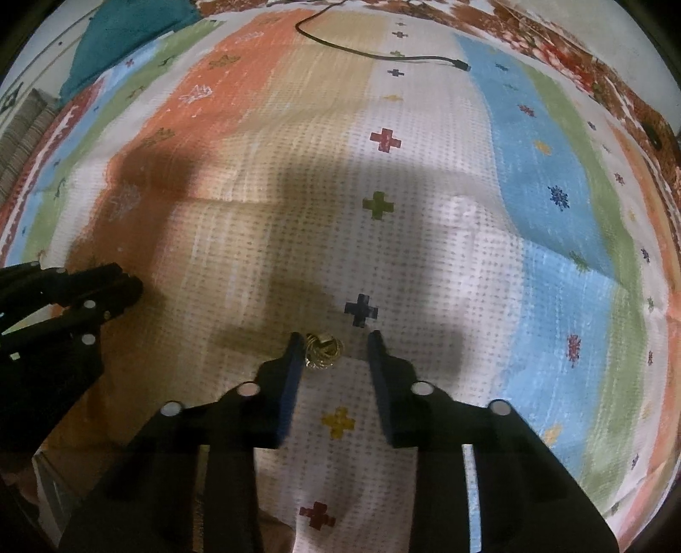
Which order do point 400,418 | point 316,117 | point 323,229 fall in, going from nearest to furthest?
point 400,418 → point 323,229 → point 316,117

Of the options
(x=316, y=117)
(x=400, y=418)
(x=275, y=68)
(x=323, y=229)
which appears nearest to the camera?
(x=400, y=418)

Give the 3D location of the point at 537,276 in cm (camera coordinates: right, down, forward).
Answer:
(11.2, -0.1, 11.8)

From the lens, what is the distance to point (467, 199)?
0.432 feet

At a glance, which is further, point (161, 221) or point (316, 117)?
point (316, 117)

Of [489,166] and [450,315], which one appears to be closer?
[450,315]

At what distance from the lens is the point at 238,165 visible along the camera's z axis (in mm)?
148

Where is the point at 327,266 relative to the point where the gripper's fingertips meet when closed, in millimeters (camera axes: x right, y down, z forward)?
(-7, -42, 1)

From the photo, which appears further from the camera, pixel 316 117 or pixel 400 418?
pixel 316 117

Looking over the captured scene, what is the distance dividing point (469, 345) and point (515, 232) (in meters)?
0.07

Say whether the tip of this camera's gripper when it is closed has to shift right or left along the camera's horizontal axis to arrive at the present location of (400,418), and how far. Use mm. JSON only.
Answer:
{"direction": "right", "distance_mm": 17}

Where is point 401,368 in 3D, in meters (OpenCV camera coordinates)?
(0.022, 0.033, 0.090)

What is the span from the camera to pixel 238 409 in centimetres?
6.7

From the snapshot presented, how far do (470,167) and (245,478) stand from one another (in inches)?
7.58

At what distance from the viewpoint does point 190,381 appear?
113 mm

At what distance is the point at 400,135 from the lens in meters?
0.15

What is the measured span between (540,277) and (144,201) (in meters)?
0.26

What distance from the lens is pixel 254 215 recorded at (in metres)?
0.14

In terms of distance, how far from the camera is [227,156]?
0.15 meters

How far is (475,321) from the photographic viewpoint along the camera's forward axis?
117mm

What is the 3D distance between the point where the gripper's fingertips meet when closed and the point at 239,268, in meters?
0.07

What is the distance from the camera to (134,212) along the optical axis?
0.14m

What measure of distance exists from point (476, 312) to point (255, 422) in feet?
0.36

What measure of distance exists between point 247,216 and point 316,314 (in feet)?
0.22

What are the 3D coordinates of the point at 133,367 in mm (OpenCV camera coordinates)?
(-122, 53, 113)

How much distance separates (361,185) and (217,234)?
8.6cm

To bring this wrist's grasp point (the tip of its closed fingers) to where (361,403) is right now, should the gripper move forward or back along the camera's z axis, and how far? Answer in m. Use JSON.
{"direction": "back", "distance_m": 0.018}
